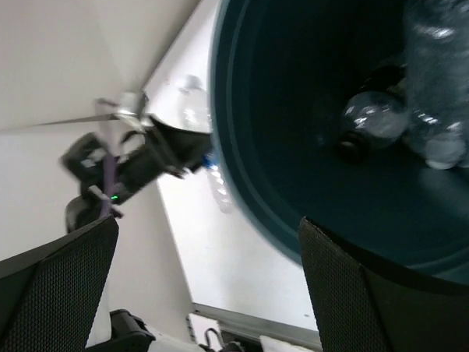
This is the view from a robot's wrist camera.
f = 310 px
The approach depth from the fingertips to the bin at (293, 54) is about 0.18 metres.
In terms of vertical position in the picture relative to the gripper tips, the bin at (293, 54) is further up.
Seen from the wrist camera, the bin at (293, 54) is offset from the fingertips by 0.07 metres right.
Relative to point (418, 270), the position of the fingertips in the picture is higher.
